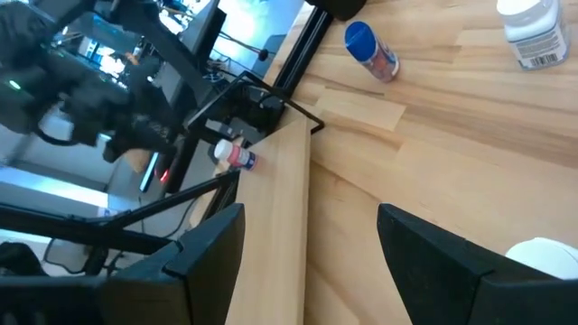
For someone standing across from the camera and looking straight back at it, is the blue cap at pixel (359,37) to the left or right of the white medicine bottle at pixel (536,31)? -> Right
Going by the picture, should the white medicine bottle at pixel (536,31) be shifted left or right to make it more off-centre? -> Right
